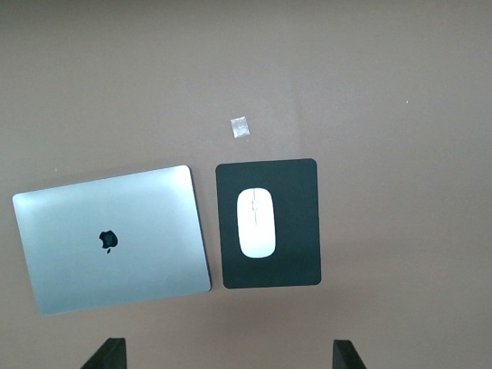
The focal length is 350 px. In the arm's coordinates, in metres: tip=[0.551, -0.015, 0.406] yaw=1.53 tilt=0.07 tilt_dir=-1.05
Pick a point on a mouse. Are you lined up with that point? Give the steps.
Mouse: at (256, 222)
Going straight down, the gripper lands at: (261, 221)
Offset right in the image ~ -0.008 m
Offset up in the image ~ -0.001 m
Image right, in the arm's axes = (cos(yaw), sin(yaw)) = (cos(1.53), sin(1.53)) = (0.041, 0.999)
Image up, in the arm's axes = (-sin(yaw), cos(yaw)) = (-0.999, 0.041)
Move = offset right * image right + offset up * image up = -0.008 * (0.041, 0.999) + (-0.001) * (-0.999, 0.041) = (0.001, -0.008) m
Goal = tip + move = (0.551, -0.015) + (0.001, -0.008) = (0.552, -0.023) m
Length of the move = sqrt(0.001**2 + (-0.008)**2) = 0.008 m
Lined up (within 0.02 m)? 0.008 < 0.02, so yes
